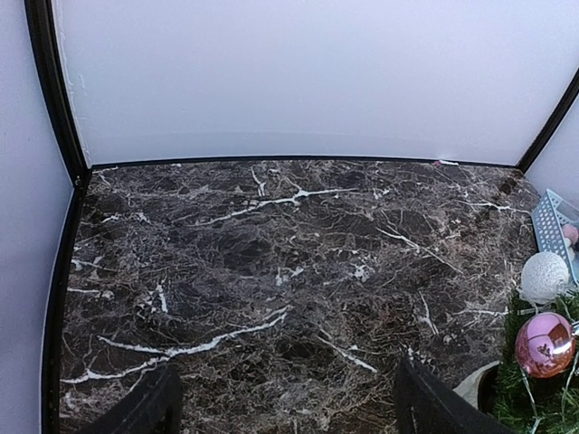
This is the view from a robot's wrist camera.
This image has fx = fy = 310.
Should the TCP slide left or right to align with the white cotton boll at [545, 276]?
right
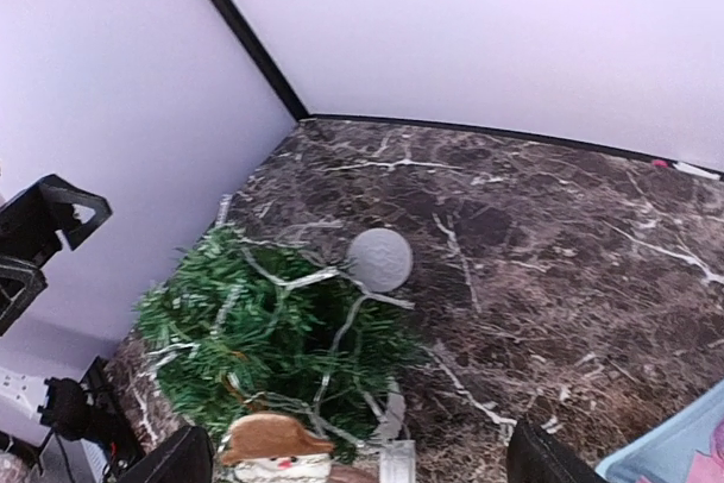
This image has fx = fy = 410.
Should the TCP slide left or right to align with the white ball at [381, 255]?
right
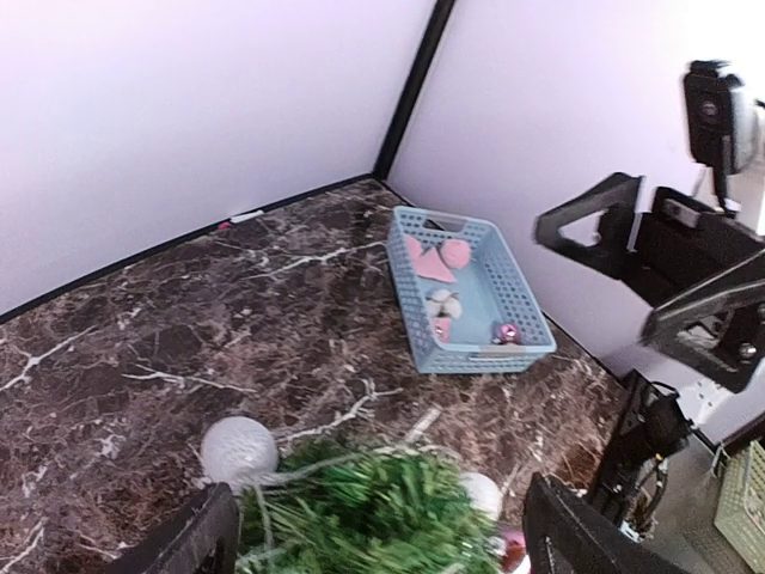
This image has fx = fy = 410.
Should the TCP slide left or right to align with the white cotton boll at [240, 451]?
left
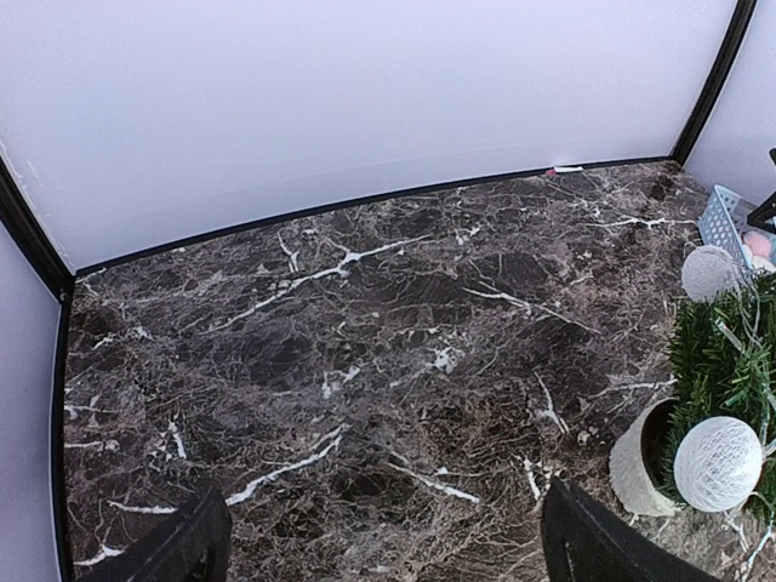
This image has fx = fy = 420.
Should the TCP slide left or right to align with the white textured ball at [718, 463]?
right
